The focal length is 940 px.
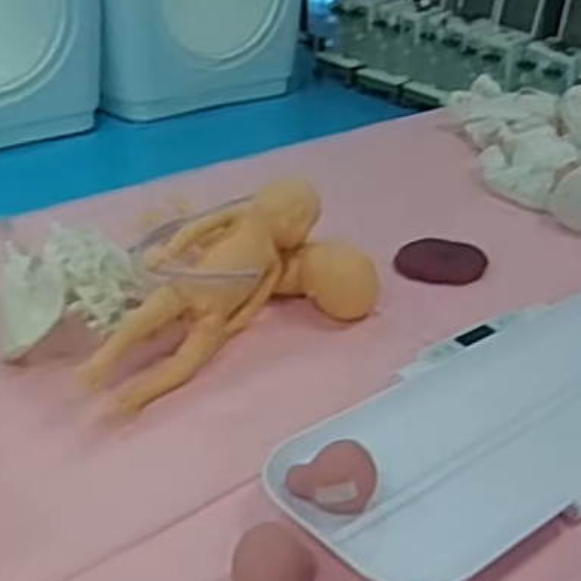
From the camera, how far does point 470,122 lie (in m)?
1.877

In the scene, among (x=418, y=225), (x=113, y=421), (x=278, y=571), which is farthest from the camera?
(x=418, y=225)

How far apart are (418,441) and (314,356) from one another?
0.768 ft

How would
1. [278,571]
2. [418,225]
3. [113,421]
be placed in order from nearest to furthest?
[278,571], [113,421], [418,225]

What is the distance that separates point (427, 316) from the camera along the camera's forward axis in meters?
1.267

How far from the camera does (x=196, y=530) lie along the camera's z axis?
975 mm

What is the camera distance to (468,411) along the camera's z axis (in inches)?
41.57

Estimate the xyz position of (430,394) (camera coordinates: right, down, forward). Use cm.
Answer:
(16.5, 12.2, 107.9)

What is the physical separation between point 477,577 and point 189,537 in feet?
0.969

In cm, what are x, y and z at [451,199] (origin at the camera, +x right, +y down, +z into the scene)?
(29.4, -16.4, 167.8)

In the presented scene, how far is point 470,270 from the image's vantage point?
1419mm

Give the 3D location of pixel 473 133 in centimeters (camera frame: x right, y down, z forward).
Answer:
(36.5, -31.3, 184.5)

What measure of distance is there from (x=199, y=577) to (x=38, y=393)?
369 mm

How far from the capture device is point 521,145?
5.703 feet

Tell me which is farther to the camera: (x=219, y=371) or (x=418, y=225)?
(x=418, y=225)

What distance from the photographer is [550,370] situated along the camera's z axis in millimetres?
1124

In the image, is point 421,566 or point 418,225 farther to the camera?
point 418,225

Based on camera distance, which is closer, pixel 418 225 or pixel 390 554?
pixel 390 554

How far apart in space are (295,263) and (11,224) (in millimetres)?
494

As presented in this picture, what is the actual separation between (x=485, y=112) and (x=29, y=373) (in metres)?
1.078

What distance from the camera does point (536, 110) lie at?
1.825 metres

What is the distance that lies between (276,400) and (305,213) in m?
0.300

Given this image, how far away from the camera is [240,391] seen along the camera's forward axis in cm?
115.7
